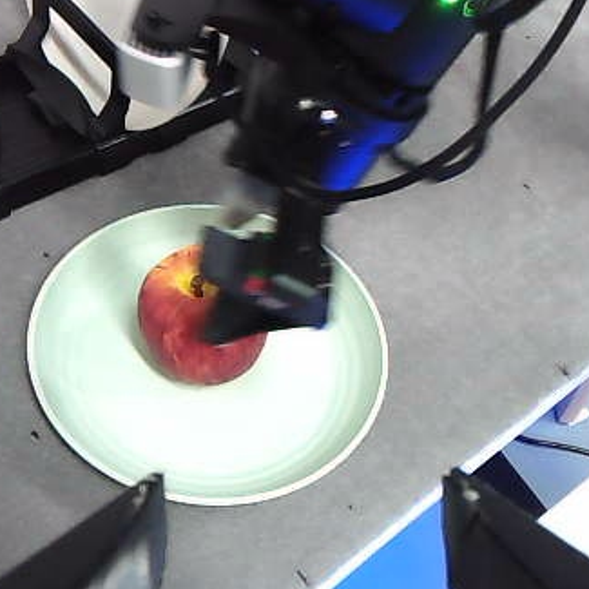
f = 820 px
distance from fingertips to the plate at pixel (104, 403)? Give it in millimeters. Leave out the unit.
332
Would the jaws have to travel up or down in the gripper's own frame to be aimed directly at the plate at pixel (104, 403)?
down
